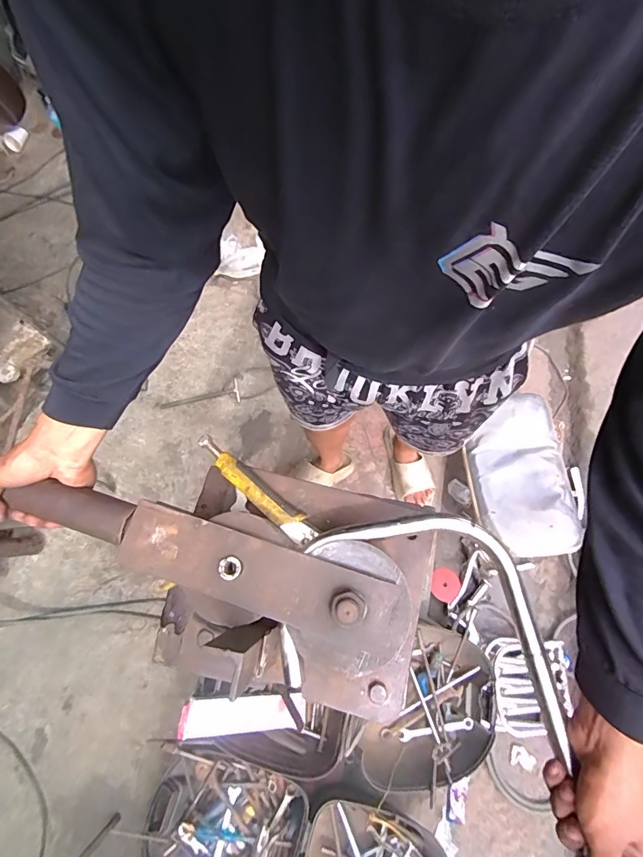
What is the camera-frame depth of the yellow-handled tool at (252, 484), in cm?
52.1
